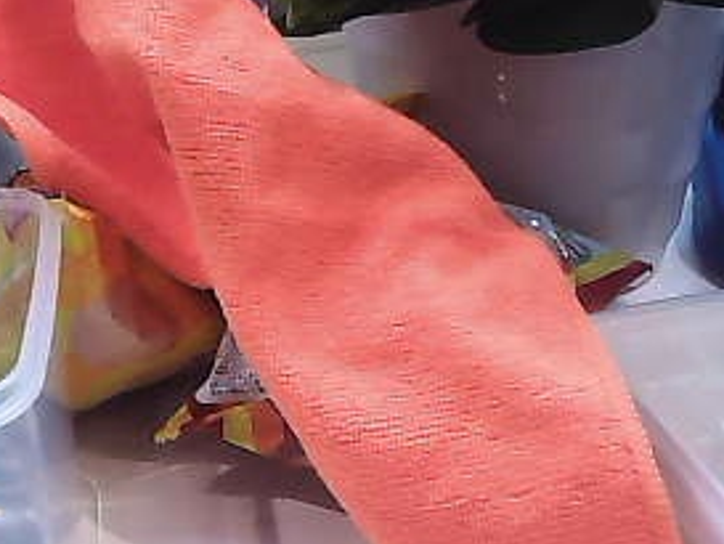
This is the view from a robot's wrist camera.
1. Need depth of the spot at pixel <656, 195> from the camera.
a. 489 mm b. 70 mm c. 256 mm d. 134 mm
a
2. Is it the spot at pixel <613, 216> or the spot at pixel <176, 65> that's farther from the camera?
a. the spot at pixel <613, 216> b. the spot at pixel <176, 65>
a
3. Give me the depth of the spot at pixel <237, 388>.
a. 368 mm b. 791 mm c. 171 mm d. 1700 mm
a
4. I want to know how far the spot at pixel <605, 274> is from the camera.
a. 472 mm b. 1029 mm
a
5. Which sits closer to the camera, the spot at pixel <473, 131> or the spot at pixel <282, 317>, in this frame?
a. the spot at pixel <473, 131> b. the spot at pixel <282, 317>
b
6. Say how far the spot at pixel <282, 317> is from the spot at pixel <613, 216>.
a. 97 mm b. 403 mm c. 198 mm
c
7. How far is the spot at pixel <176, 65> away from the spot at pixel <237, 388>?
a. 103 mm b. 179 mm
a
